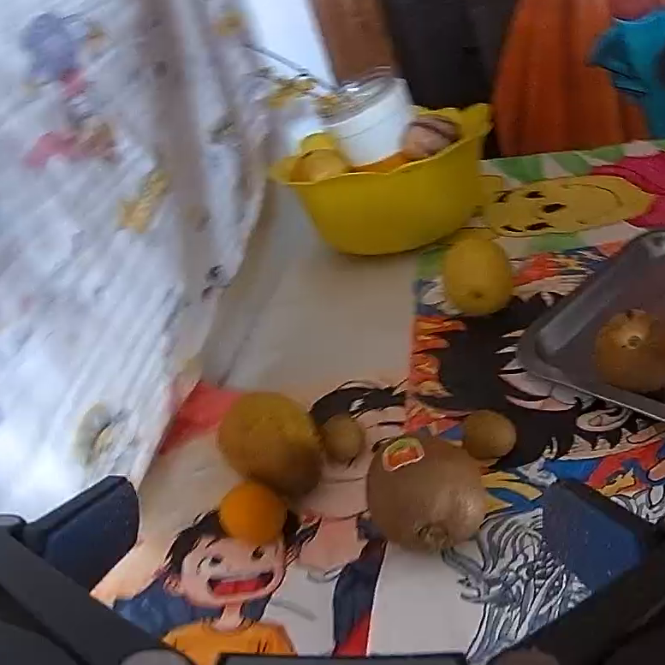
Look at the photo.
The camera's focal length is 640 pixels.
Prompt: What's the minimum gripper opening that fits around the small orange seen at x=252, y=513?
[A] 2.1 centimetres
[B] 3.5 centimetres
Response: B

